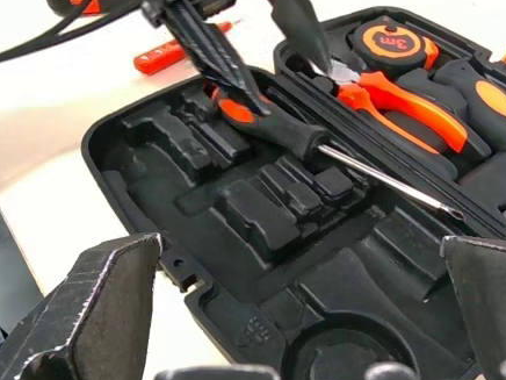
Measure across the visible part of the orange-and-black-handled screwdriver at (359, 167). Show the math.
Real span ≈ 17.3 cm
Edge pixels: (214, 95), (462, 219)
Apparent span = √((462 − 214)² + (219 − 95)²) = 277 px
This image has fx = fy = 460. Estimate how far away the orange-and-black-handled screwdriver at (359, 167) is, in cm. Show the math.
Depth = focal length × real span ÷ apparent span = 460 × 17.3 ÷ 277 = 28.7 cm
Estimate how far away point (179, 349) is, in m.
0.22
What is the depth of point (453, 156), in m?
0.29
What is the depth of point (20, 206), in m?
0.27
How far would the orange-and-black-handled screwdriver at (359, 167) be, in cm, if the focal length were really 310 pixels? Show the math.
Depth = focal length × real span ÷ apparent span = 310 × 17.3 ÷ 277 = 19.4 cm
